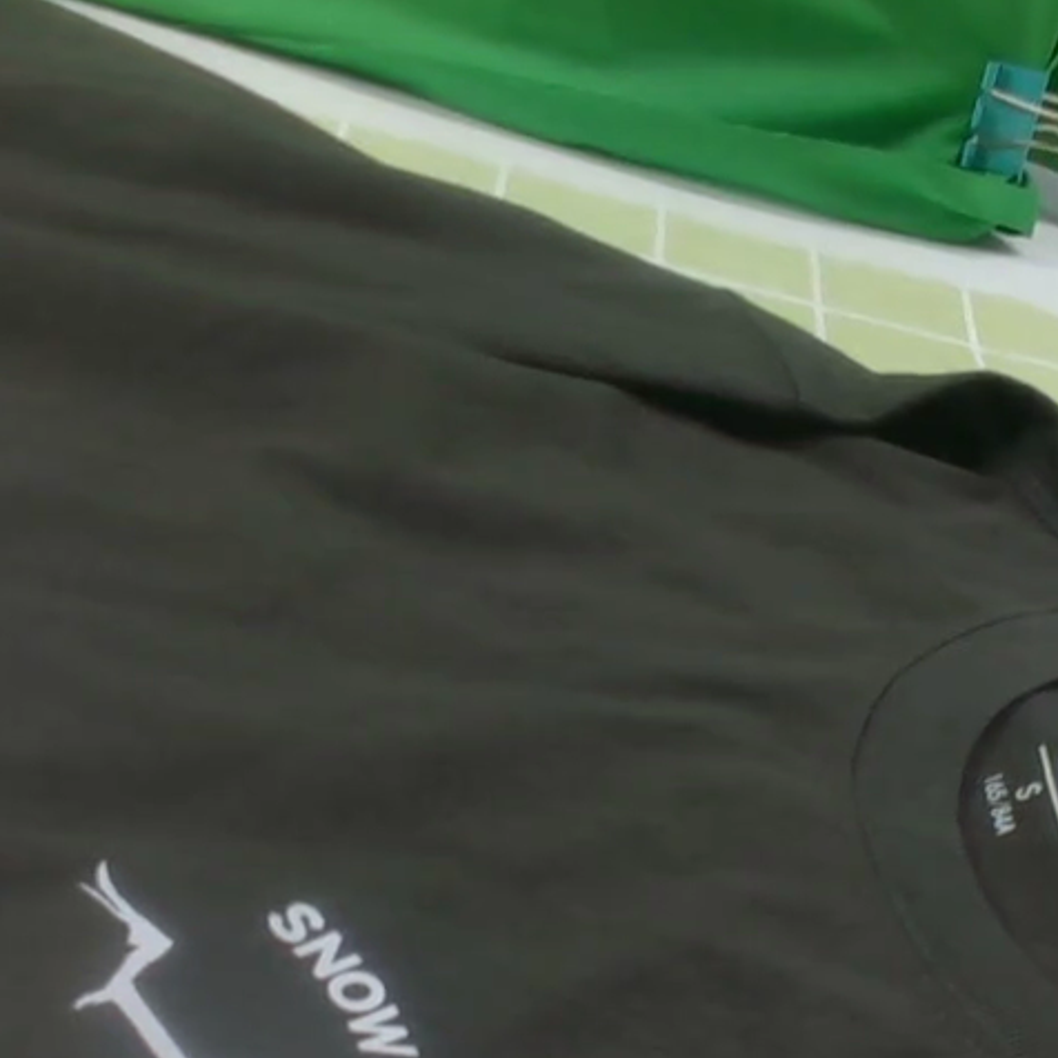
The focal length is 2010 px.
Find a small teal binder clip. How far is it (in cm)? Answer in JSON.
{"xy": [1023, 118], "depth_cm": 58.0}
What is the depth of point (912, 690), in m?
0.40
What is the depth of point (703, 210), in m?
0.56
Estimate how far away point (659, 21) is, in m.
0.58
